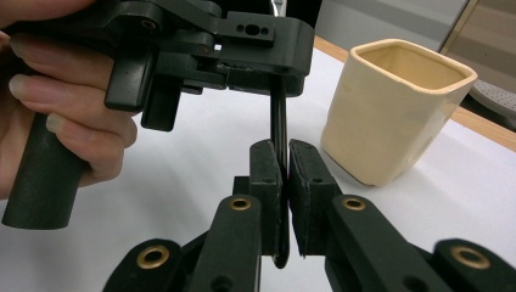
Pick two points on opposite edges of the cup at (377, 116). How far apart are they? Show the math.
Physical size: about 12.9 cm
Edge pixels: (343, 167), (425, 48)
Size in pixels = sqrt((425 - 343)^2 + (167 - 48)^2) = 145 px
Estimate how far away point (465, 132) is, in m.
0.337
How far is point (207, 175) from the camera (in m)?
0.247
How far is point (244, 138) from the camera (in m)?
0.291
